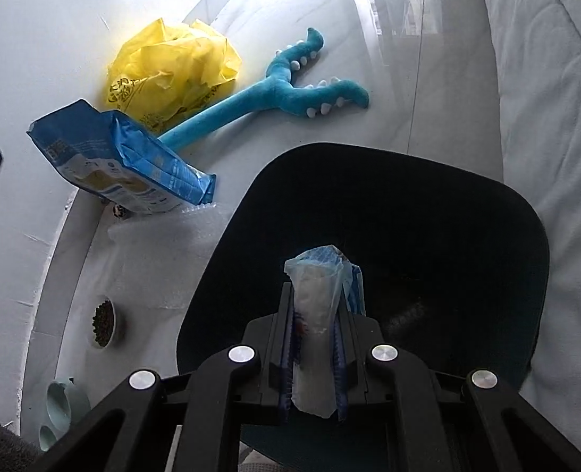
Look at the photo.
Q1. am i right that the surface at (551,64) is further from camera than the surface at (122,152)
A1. no

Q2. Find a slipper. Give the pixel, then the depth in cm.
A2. no slipper in view

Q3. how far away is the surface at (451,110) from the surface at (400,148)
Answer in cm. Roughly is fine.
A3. 13

